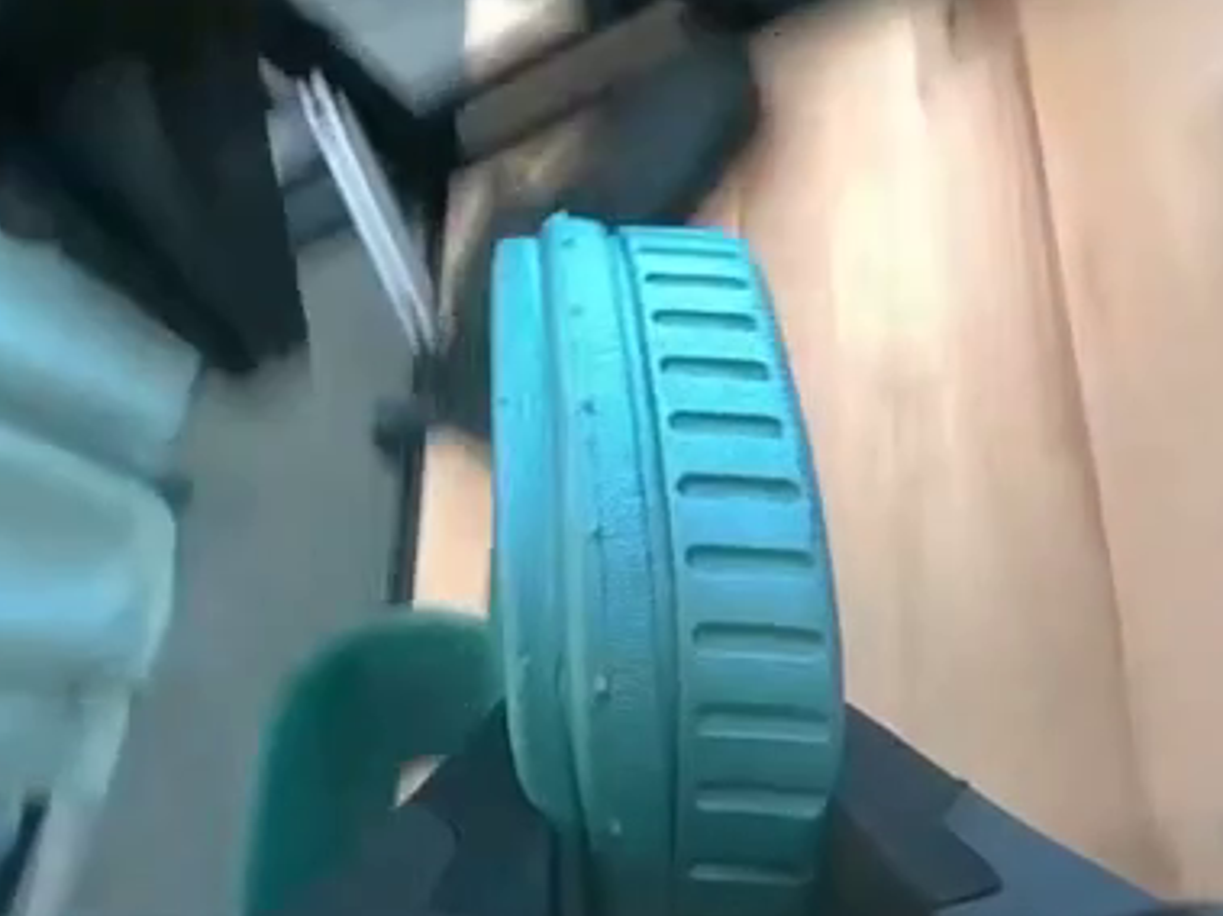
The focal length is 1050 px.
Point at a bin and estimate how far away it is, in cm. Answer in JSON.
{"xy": [663, 895], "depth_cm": 7.7}
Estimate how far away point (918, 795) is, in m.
0.07
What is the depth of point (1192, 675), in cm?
34.3
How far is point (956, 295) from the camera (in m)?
0.45
